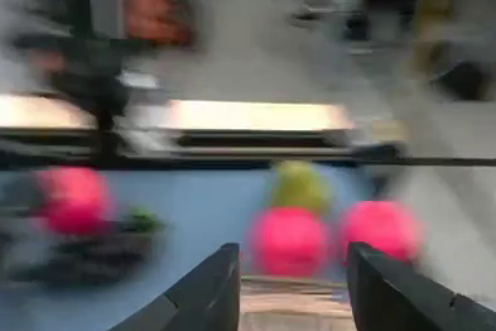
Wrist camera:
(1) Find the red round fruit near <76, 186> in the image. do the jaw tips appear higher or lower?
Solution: lower
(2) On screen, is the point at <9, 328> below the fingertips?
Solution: yes
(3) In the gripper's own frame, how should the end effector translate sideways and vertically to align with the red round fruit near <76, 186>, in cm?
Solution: 19.3 centimetres to the left and 9.1 centimetres down
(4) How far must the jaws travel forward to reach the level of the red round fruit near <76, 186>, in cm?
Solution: 30.1 centimetres
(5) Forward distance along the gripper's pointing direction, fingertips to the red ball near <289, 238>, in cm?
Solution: 26.8 centimetres
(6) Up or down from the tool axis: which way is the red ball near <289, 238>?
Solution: down
